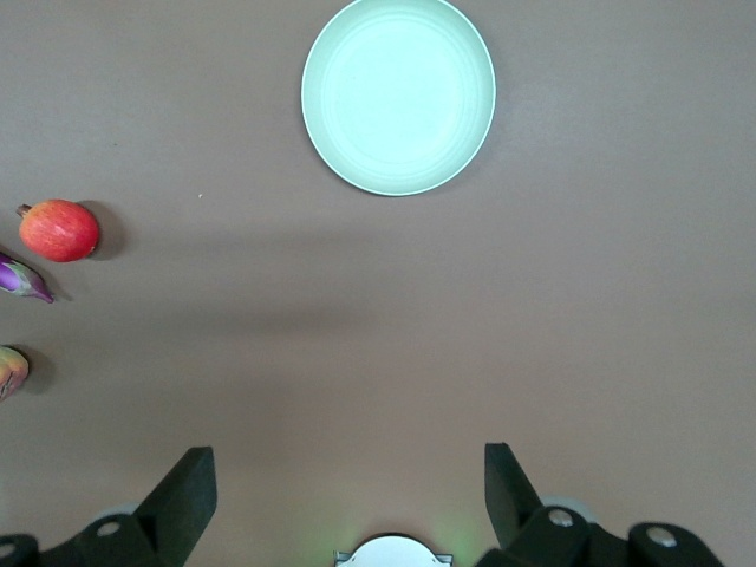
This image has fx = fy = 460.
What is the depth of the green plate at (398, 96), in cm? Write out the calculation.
Actual size ≈ 22.6 cm
Opposite edges: (301, 98), (495, 98)
Size in pixels = 495 - 301 = 194 px
Distance = focal length * actual size / size in pixels = 460 * 22.6 / 194 = 53.6 cm
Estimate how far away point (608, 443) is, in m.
0.655
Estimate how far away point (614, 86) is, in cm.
54.0
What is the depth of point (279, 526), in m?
0.704
